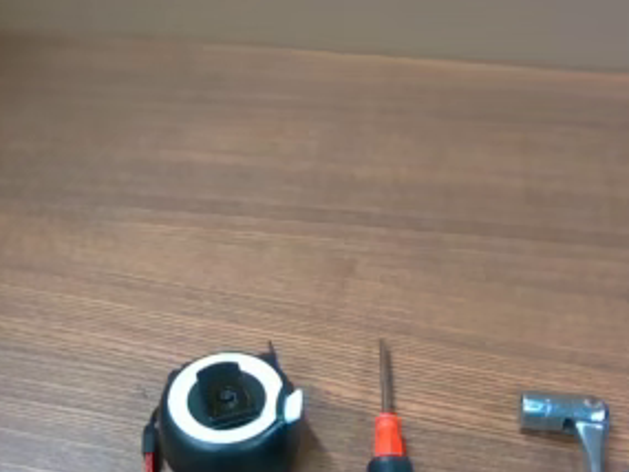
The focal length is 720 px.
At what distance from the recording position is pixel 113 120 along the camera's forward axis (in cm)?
53.2

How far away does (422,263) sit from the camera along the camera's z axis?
1.280 feet

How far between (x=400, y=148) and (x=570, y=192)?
0.367 ft

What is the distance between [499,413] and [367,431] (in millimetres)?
57

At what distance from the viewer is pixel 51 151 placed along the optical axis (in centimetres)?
49.6

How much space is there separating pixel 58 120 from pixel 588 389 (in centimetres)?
41.1

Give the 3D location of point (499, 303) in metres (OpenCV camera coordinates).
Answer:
(0.092, 0.034, 0.363)

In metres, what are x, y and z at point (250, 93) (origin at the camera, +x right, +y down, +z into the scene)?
(-0.051, -0.111, 0.561)

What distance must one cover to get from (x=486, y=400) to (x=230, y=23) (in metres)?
0.439

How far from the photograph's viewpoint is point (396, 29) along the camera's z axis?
604 mm

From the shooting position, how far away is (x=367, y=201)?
0.438m

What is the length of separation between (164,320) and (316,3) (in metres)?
0.353

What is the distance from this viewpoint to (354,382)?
1.053 ft

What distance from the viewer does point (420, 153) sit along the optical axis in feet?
1.587

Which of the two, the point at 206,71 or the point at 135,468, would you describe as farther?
the point at 206,71

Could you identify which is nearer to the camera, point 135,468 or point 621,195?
point 135,468

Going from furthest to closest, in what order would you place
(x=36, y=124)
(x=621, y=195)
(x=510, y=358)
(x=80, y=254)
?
(x=36, y=124) → (x=621, y=195) → (x=80, y=254) → (x=510, y=358)

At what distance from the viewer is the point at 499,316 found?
0.356 meters

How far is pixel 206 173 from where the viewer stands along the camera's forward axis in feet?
1.534

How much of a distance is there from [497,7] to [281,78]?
0.586ft

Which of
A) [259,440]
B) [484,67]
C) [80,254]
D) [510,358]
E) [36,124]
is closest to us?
[259,440]

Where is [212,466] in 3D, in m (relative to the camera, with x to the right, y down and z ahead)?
(-0.037, 0.084, 0.257)

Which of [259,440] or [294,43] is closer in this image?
[259,440]
